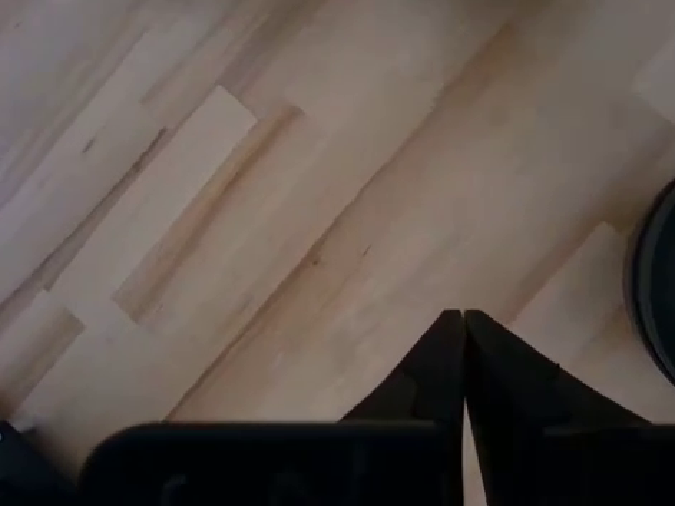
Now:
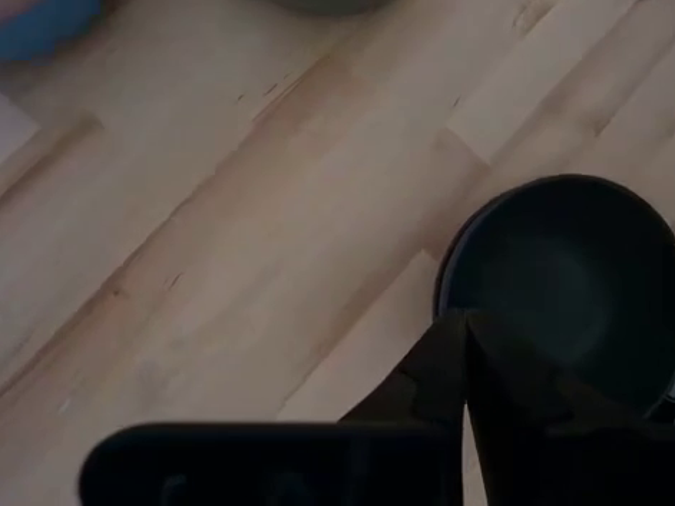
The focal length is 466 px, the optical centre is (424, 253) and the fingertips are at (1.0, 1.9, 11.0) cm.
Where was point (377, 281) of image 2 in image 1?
[555, 255]
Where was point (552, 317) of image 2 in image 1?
out of view
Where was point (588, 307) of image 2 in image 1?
out of view
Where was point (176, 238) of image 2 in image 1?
[365, 213]
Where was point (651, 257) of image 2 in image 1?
out of view
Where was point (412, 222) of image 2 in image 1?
[590, 194]
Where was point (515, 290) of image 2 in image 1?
out of view
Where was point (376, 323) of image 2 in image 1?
[552, 298]
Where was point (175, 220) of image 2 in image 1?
[364, 196]
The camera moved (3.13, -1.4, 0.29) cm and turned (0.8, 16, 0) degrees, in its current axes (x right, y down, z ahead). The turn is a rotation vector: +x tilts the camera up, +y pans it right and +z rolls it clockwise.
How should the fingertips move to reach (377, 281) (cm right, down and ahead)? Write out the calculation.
Same point in image 1: (555, 255)
Lens distortion: small
With the camera's turn undone = (555, 255) rotated by (-0.8, -16, 0) degrees = (422, 261)
Shift in x = 422 − 377 = 45 px
Pixels from centre = 422 − 424 = -2 px
Depth = (focal length × move right − pixels from centre × move ahead) ÷ shift = (466 × 3.13 − (-2) × 0.29) ÷ 45 = (1458.58 − (-0.58)) ÷ 45 = 1459.16 ÷ 45 = 32.4 cm
Right of the camera = (x − centre x) × depth ÷ focal length = (377 − 424) × 32.4 ÷ 466 = -3.3 cm
Down from the camera = (y − centre y) × depth ÷ focal length = (281 − 253) × 32.4 ÷ 466 = 1.9 cm
Offset = (right, down, depth) − fingertips = (-3.3, 1.9, 32.4) − (1.0, 1.9, 11.0) = (-4.3, 0.0, 21.4) cm
If I closed now, would that point be between the fingertips? no
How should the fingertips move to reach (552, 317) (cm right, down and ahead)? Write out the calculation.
Same point in image 1: out of view, so can't triangulate
Depth ≈ 31.1 cm
Right of the camera = (x − centre x) × depth ÷ focal length = (552 − 424) × 31.1 ÷ 466 = 8.5 cm
Down from the camera = (y − centre y) × depth ÷ focal length = (317 − 253) × 31.1 ÷ 466 = 4.3 cm
Offset = (right, down, depth) − fingertips = (8.5, 4.3, 31.1) − (1.0, 1.9, 11.0) = (7.5, 2.4, 20.1) cm
If I closed now, would that point be between the fingertips? no
